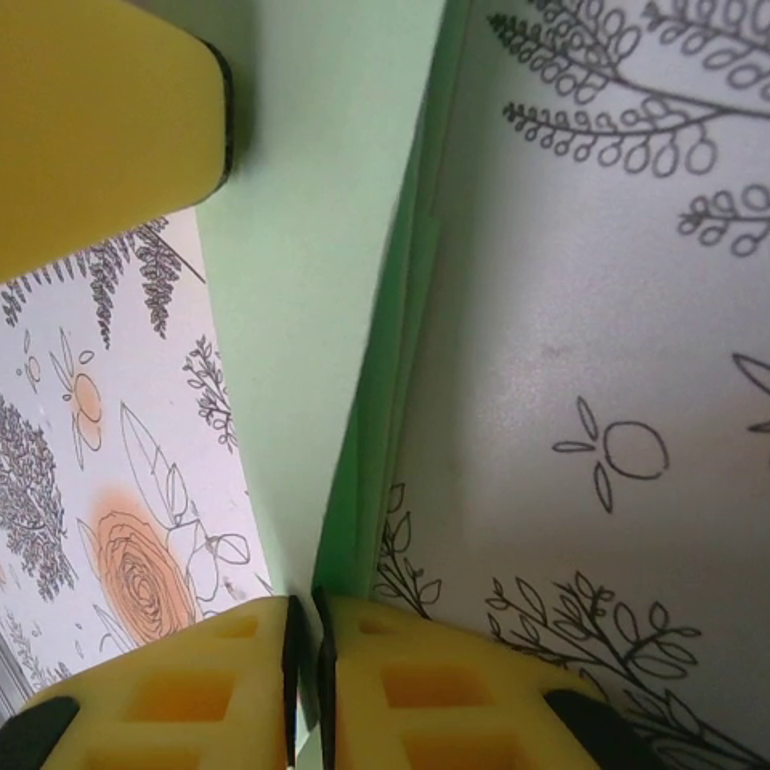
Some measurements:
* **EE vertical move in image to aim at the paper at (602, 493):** up
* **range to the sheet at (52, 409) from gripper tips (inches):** 3.3
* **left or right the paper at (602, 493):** right
